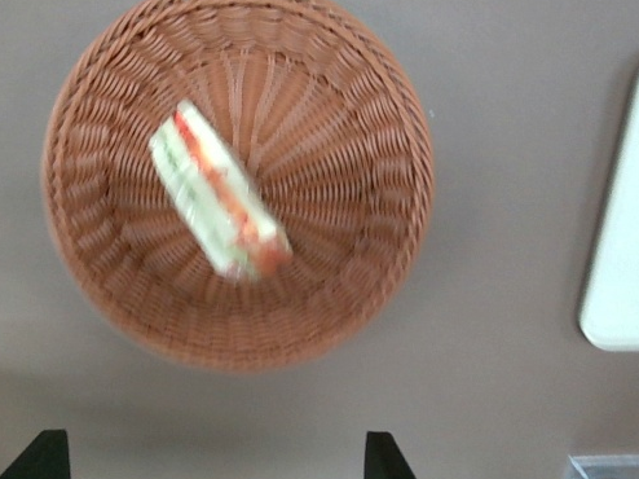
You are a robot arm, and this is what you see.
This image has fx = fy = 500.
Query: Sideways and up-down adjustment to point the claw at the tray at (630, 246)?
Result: To aim the arm at the tray at (630, 246), jog it 34 cm to the right and 3 cm up.
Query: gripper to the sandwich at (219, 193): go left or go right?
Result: To grasp the sandwich at (219, 193), the jaws have to slide left.
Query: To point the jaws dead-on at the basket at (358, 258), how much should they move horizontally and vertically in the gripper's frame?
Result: Pointing the fingers straight at the basket at (358, 258) calls for a shift of 10 cm to the right and 2 cm up.
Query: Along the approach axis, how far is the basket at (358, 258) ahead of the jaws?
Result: The forward distance from the fingertips along the approach axis to the basket at (358, 258) is 27 cm.
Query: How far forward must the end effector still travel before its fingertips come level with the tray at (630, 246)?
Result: To be level with the tray at (630, 246), the gripper must still advance 29 cm.
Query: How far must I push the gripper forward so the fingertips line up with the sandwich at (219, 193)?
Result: In the gripper's forward direction, the gap from the tips to the sandwich at (219, 193) measures 18 cm.
